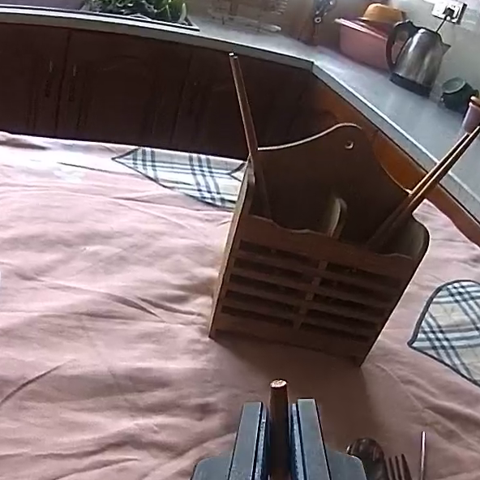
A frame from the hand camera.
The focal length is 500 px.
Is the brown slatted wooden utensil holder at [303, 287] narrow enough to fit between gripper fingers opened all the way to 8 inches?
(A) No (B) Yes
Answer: B
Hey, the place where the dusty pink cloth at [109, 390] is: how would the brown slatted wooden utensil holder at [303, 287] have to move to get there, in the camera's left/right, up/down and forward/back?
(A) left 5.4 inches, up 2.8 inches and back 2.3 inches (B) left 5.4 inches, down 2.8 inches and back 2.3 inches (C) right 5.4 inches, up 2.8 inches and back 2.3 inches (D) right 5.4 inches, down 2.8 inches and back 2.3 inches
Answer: B
